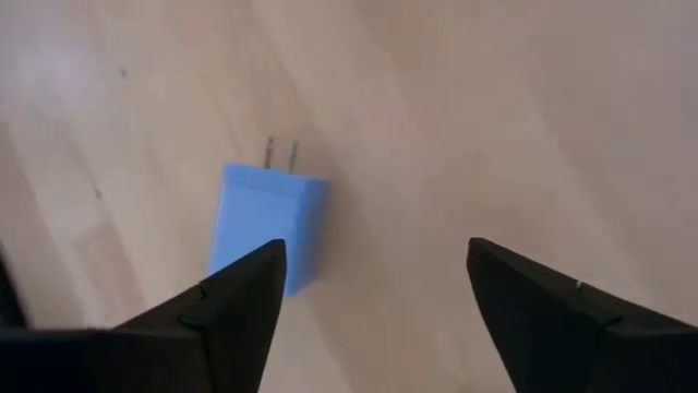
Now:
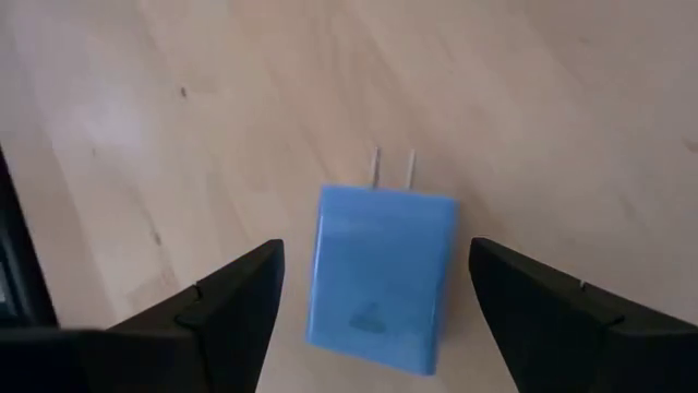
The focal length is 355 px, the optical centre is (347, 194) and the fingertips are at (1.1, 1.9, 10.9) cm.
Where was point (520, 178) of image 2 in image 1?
[371, 165]
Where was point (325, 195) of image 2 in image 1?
[227, 172]
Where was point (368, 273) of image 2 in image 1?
[254, 229]
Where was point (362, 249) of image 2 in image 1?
[251, 212]
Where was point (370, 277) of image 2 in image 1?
[256, 233]
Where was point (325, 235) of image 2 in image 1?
[226, 203]
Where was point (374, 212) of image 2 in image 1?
[263, 188]
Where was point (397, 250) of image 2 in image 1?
[274, 214]
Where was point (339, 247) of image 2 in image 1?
[235, 210]
